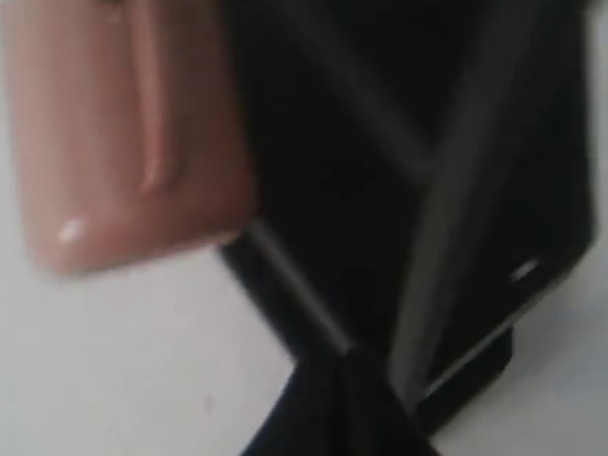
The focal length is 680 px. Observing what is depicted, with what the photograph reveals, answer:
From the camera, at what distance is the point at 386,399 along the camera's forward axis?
0.096 m

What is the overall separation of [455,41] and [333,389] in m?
0.259

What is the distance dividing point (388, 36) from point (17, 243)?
1.029ft

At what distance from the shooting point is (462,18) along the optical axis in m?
0.329

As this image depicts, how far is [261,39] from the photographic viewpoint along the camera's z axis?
1.073 feet

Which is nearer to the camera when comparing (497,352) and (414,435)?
(414,435)

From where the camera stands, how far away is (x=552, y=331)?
44.9 cm

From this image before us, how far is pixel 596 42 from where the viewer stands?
1.839 ft

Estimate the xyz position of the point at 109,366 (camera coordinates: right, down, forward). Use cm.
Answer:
(-12.4, 8.8, 44.8)

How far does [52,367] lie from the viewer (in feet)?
1.480

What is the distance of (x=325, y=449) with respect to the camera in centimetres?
8.5

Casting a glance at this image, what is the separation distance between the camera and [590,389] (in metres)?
0.431

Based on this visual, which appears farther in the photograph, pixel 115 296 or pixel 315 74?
pixel 115 296

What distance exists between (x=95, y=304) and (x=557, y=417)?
12.08 inches

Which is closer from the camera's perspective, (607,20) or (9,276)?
(9,276)

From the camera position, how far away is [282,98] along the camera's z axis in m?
0.313

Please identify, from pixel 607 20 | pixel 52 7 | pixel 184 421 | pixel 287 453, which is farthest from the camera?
pixel 607 20

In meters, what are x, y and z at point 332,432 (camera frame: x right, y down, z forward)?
(0.004, 0.027, 0.090)

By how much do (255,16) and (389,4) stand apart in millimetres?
65

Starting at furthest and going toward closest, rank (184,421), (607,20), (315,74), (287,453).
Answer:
(607,20), (184,421), (315,74), (287,453)

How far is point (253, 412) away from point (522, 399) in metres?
0.169

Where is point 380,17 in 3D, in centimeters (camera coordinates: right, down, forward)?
(3.7, -10.2, 32.9)

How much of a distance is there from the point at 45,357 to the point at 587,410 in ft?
1.134
